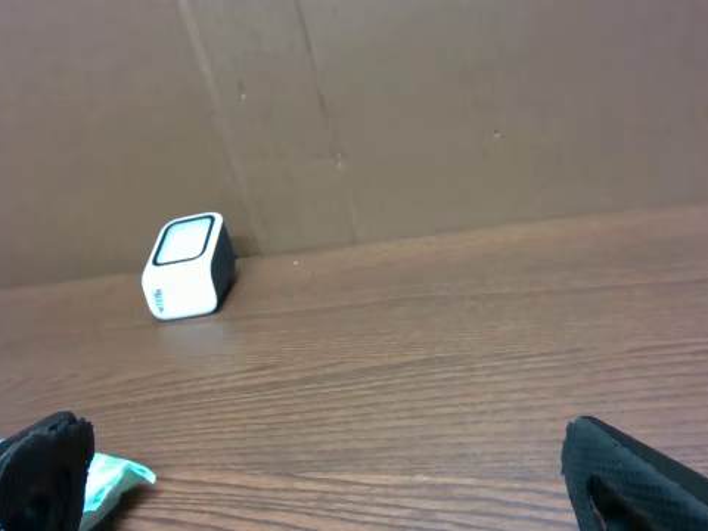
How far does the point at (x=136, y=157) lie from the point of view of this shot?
669 mm

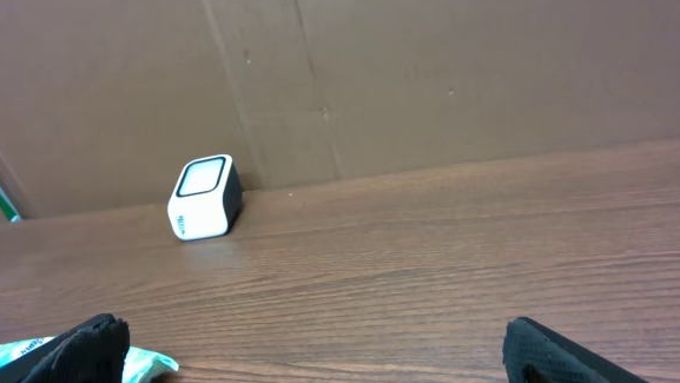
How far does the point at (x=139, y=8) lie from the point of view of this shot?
593 mm

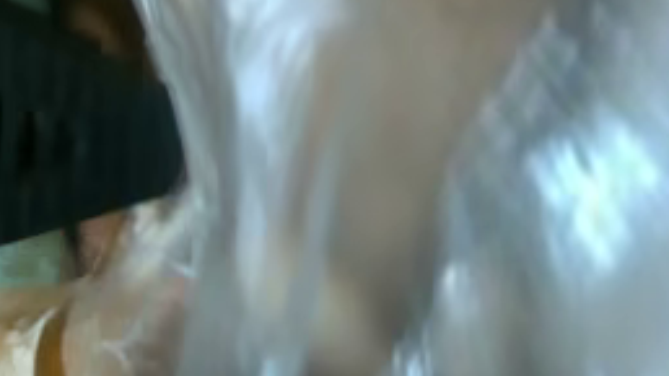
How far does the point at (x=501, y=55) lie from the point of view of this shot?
91 mm

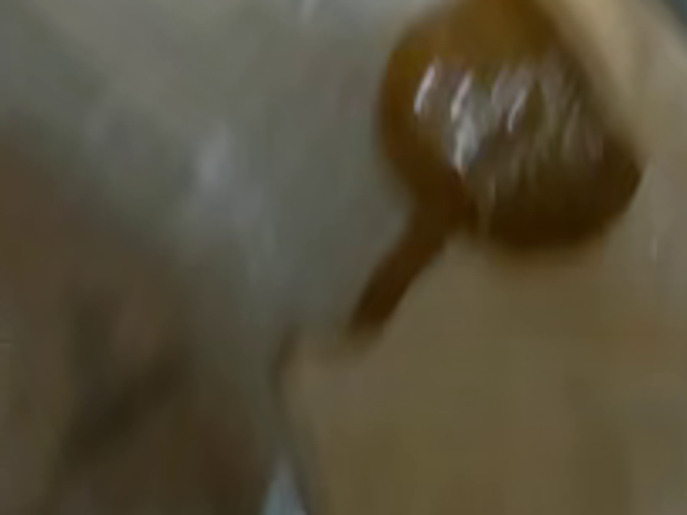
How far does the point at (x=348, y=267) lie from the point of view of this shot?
101 mm

